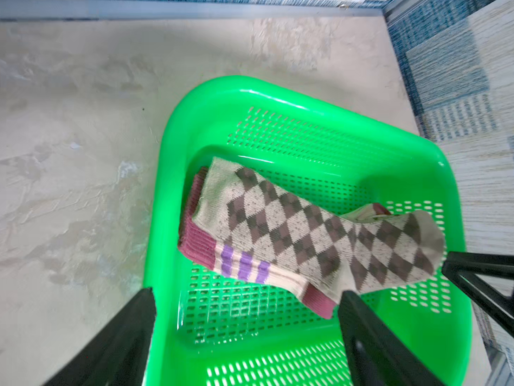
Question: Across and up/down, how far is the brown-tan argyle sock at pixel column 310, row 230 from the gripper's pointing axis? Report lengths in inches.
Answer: right: 2.3 in, down: 3.1 in

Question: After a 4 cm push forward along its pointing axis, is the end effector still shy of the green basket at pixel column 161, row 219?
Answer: yep

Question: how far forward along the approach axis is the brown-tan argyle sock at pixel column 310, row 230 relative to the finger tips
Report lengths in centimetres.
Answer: 13.4 cm

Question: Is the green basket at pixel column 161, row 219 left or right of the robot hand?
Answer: left

